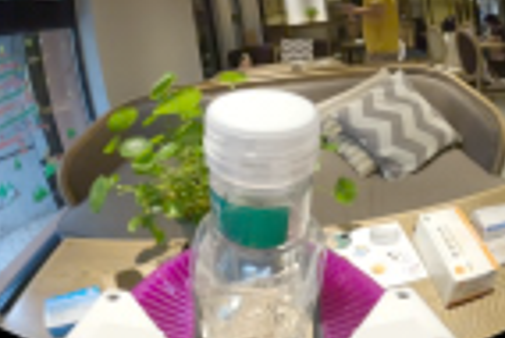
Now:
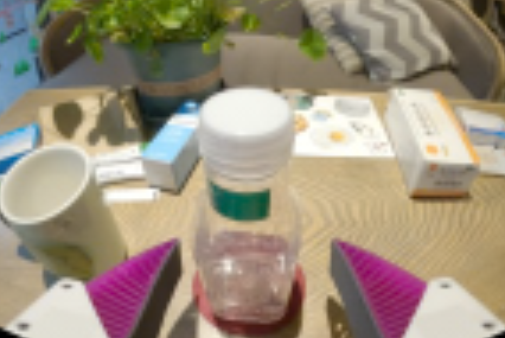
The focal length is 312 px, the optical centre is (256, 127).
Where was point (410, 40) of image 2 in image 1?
[416, 132]
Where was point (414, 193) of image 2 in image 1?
[448, 303]
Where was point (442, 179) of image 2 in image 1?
[470, 287]
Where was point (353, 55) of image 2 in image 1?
[365, 158]
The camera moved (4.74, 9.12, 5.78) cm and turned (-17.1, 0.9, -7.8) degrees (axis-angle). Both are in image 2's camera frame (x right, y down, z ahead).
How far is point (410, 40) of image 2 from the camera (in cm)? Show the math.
Match in image 1: (416, 132)
Lens distortion: too large to triangulate
Depth ≈ 101.4 cm
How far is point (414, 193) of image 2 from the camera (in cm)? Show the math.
Match in image 1: (448, 303)
Lens distortion: too large to triangulate
Depth ≈ 29.2 cm
